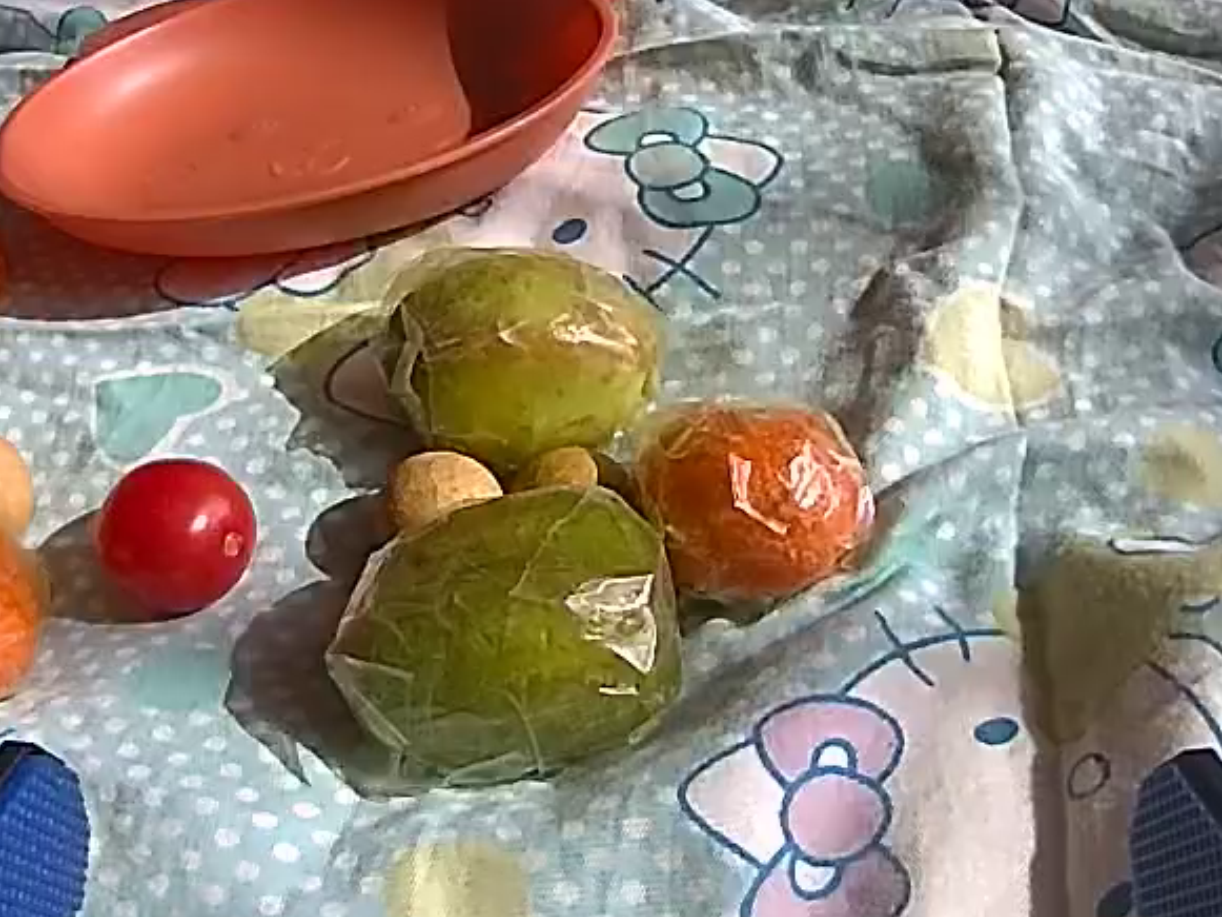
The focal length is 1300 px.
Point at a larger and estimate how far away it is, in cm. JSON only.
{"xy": [512, 625], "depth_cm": 18.3}
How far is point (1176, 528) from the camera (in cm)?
21.1
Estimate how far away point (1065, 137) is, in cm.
27.8
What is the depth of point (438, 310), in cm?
23.1
